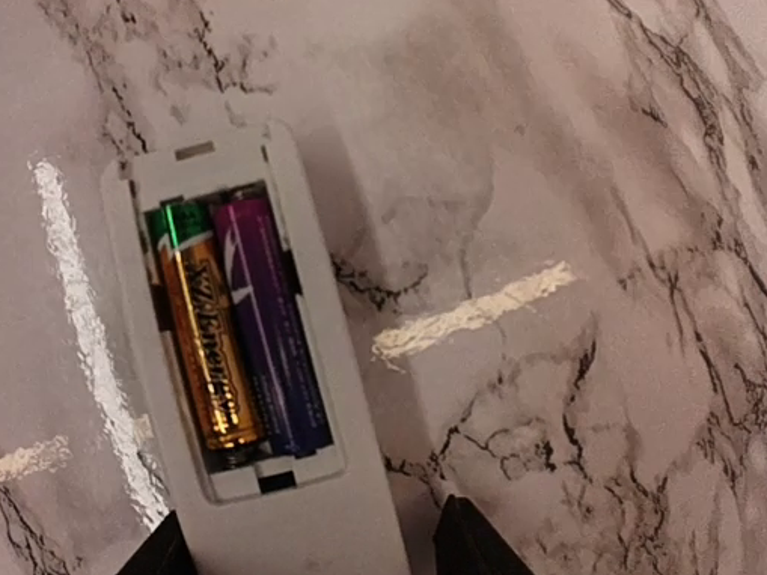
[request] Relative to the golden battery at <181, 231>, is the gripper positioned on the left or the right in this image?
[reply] right
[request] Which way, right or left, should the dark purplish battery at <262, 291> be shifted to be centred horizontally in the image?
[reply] right
